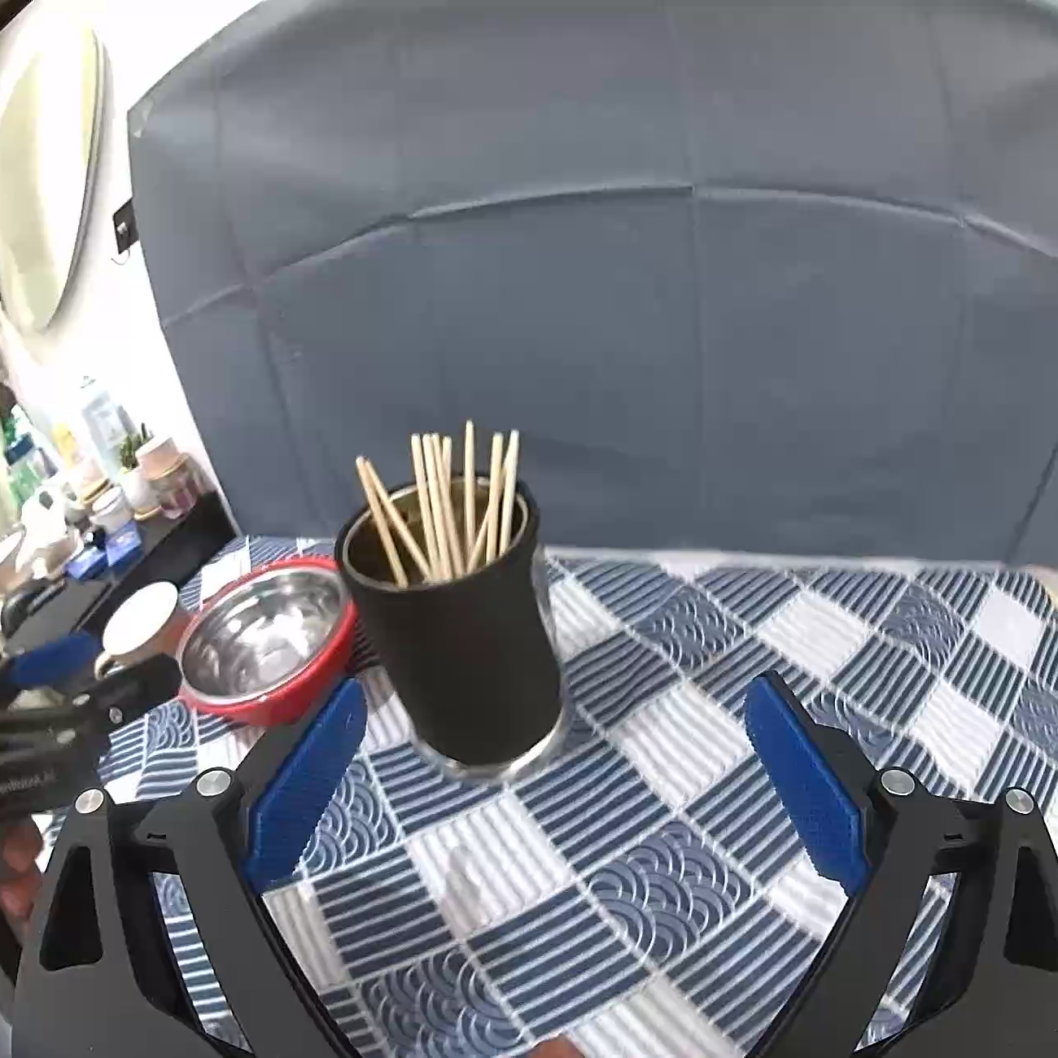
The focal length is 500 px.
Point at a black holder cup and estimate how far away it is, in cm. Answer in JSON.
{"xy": [466, 648], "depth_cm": 23.5}
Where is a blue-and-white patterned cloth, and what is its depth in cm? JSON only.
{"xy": [633, 898], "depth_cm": 22.3}
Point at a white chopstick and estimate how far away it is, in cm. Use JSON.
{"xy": [371, 494], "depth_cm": 27.3}
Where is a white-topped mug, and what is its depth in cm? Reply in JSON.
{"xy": [150, 622], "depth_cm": 35.7}
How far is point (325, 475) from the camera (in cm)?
49.8
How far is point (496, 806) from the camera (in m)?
0.282
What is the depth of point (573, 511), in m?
0.451
